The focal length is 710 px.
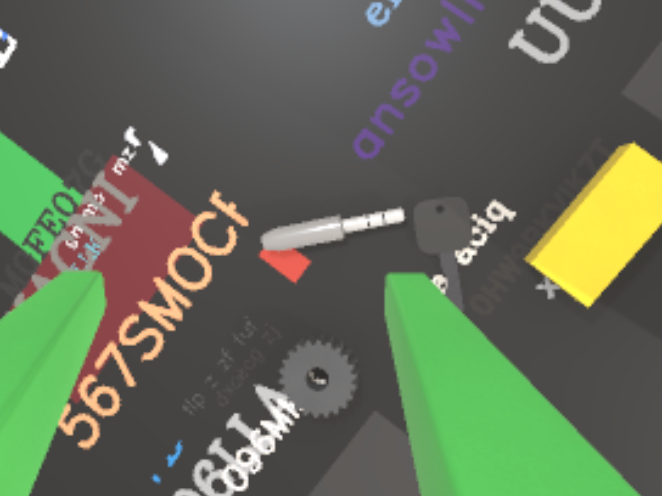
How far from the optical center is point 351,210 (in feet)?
1.142

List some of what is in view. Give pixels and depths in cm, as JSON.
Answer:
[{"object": "plug", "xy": [324, 229], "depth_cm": 33.9}, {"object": "gear", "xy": [317, 392], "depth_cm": 34.2}, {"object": "key", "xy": [444, 237], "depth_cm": 34.1}, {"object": "block", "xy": [607, 222], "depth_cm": 31.4}]

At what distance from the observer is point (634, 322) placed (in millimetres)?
336

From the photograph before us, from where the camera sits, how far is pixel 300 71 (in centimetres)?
34.7

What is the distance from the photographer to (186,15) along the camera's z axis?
35.2cm

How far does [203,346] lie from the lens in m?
0.362

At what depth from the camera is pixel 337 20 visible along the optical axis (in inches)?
13.51

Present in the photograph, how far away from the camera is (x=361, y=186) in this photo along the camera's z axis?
34.7 centimetres
